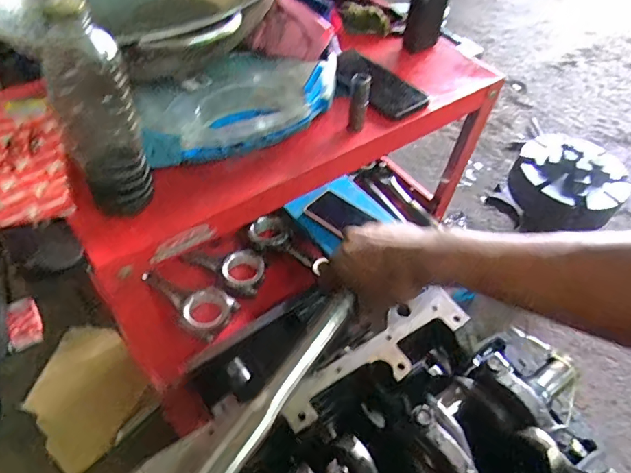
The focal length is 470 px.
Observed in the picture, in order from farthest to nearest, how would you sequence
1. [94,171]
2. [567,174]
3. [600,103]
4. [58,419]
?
[600,103] → [567,174] → [58,419] → [94,171]

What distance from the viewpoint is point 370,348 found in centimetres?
49.9

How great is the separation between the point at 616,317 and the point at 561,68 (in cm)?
219.8

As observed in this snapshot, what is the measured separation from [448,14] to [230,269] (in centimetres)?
218.7

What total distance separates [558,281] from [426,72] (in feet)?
1.73

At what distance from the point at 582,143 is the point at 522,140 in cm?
52.3

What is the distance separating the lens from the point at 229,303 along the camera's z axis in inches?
31.48

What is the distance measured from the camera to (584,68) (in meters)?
2.19

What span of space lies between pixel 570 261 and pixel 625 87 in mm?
2296

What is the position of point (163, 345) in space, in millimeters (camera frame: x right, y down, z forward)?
(-223, 160, 690)

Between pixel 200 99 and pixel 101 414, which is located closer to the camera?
pixel 200 99

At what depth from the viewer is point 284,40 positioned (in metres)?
0.57

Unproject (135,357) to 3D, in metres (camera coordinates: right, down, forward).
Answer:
(-0.260, 0.175, 0.678)

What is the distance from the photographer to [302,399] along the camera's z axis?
45.1 centimetres

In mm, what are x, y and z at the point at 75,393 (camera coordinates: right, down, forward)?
(-525, 343, 1028)

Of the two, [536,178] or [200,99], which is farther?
[536,178]

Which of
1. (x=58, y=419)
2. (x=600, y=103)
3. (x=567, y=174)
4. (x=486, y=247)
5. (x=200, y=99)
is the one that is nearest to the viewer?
(x=486, y=247)

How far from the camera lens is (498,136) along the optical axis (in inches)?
74.81

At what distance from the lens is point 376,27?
78.9cm

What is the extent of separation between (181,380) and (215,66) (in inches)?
17.50

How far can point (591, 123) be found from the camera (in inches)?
79.27

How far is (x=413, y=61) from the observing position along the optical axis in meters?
0.77

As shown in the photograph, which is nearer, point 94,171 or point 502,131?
point 94,171
